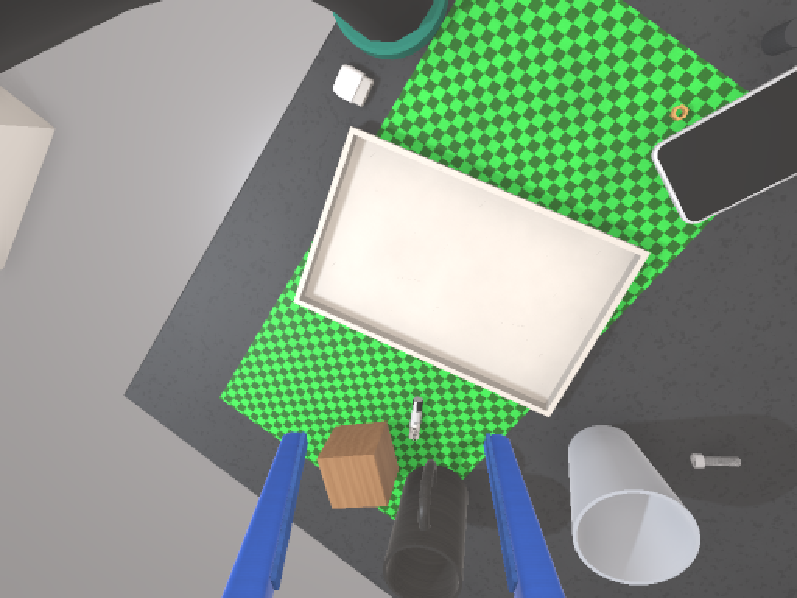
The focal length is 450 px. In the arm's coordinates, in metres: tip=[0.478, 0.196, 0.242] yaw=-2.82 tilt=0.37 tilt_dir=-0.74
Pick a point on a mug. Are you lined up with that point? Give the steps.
Mug: at (431, 533)
Where the gripper would land: (458, 250)
Gap right in the picture ≈ -0.005 m
Gap up in the picture ≈ -0.228 m
Picture right, in the arm's axes = (cos(yaw), sin(yaw)) = (cos(-2.82), sin(-2.82)) = (-0.949, -0.316)
Picture up, in the arm's axes = (-sin(yaw), cos(yaw)) = (0.316, -0.949)
Move = gap right × picture right + gap up × picture up = -0.005 × (-0.949, -0.316) + (-0.228) × (0.316, -0.949) = (-0.067, 0.218) m
New position = tip + move = (0.478, 0.196) + (-0.067, 0.218) = (0.411, 0.414) m
Distance to move = √((-0.067)² + 0.218²) = 0.228 m
Lined up (within 0.02 m)? 0.228 ≥ 0.02, so no
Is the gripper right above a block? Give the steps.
Block: at (358, 466)
Where the gripper would land: (458, 250)
Gap right in the picture ≈ -0.078 m
Gap up in the picture ≈ -0.196 m
Picture right, in the arm's axes = (cos(yaw), sin(yaw)) = (cos(-2.82), sin(-2.82)) = (-0.949, -0.316)
Picture up, in the arm's axes = (-sin(yaw), cos(yaw)) = (0.316, -0.949)
Move = gap right × picture right + gap up × picture up = -0.078 × (-0.949, -0.316) + (-0.196) × (0.316, -0.949) = (0.012, 0.211) m
New position = tip + move = (0.478, 0.196) + (0.012, 0.211) = (0.490, 0.407) m
Distance to move = √(0.012² + 0.211²) = 0.211 m
Lined up (within 0.02 m)? 0.211 ≥ 0.02, so no
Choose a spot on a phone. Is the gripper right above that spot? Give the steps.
Phone: at (732, 151)
Where the gripper would land: (458, 250)
Gap right in the picture ≈ 0.196 m
Gap up in the picture ≈ 0.083 m
Picture right, in the arm's axes = (cos(yaw), sin(yaw)) = (cos(-2.82), sin(-2.82)) = (-0.949, -0.316)
Picture up, in the arm's axes = (-sin(yaw), cos(yaw)) = (0.316, -0.949)
Move = gap right × picture right + gap up × picture up = 0.196 × (-0.949, -0.316) + 0.083 × (0.316, -0.949) = (-0.160, -0.141) m
New position = tip + move = (0.478, 0.196) + (-0.160, -0.141) = (0.318, 0.055) m
Distance to move = √((-0.160)² + (-0.141)²) = 0.213 m
Lined up (within 0.02 m)? 0.213 ≥ 0.02, so no
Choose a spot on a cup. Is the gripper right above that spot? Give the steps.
Cup: at (626, 522)
Where the gripper would land: (458, 250)
Gap right in the picture ≈ 0.159 m
Gap up in the picture ≈ -0.222 m
Picture right, in the arm's axes = (cos(yaw), sin(yaw)) = (cos(-2.82), sin(-2.82)) = (-0.949, -0.316)
Picture up, in the arm's axes = (-sin(yaw), cos(yaw)) = (0.316, -0.949)
Move = gap right × picture right + gap up × picture up = 0.159 × (-0.949, -0.316) + (-0.222) × (0.316, -0.949) = (-0.221, 0.160) m
New position = tip + move = (0.478, 0.196) + (-0.221, 0.160) = (0.257, 0.356) m
Distance to move = √((-0.221)² + 0.160²) = 0.273 m
Lined up (within 0.02 m)? 0.273 ≥ 0.02, so no
